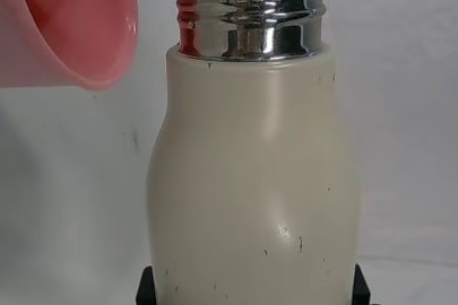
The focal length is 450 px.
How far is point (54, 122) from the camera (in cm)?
23.9
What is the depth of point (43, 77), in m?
0.13
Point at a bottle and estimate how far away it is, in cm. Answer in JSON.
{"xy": [255, 189], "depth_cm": 11.5}
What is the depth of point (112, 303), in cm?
27.4
